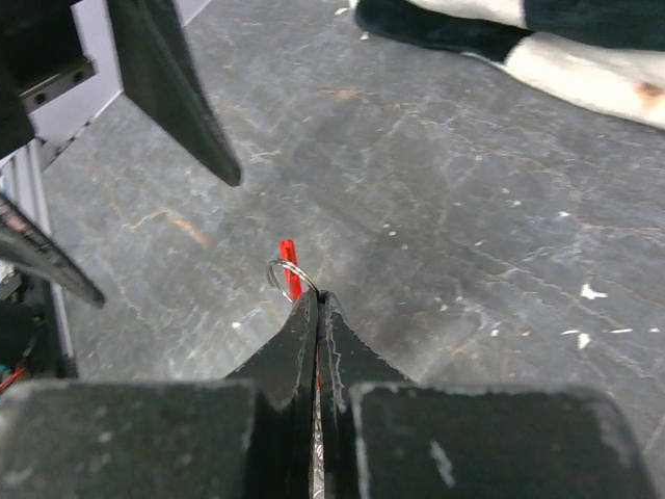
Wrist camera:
viewer distance to the surface at 380,224 (centimetres): 30.2
shallower of the surface at 8,225 and the surface at 196,274: surface at 8,225
the surface at 48,365 camera range (centimetres): 39.6
the surface at 8,225 to the surface at 380,224 straight line (centimetres): 21.0
nearest pick (the surface at 631,405, the surface at 579,85): surface at 631,405
